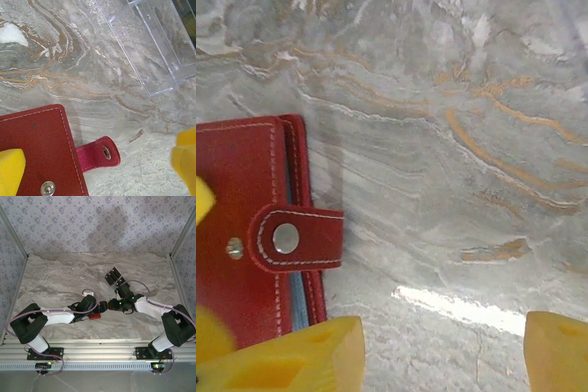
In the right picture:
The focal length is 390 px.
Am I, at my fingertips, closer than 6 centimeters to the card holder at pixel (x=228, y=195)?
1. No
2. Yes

1

